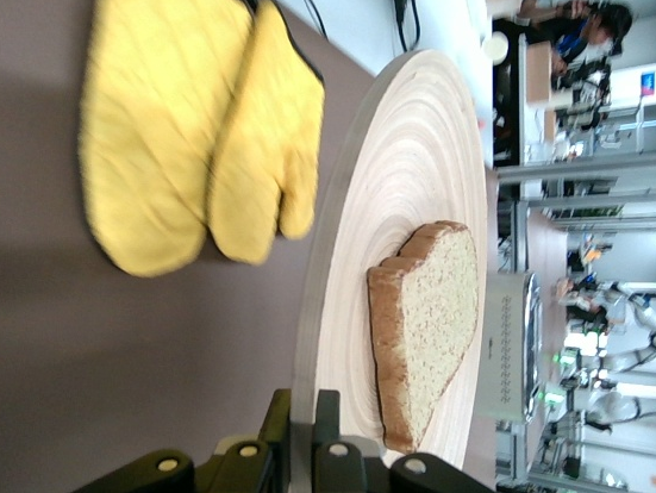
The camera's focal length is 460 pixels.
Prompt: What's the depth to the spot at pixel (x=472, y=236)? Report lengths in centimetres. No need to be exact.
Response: Depth: 35 centimetres.

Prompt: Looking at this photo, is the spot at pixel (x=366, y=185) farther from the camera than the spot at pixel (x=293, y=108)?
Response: No.

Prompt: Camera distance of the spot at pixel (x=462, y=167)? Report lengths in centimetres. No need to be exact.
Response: Approximately 31 centimetres.

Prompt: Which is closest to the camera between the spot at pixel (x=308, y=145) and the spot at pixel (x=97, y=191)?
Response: The spot at pixel (x=97, y=191) sits closer.

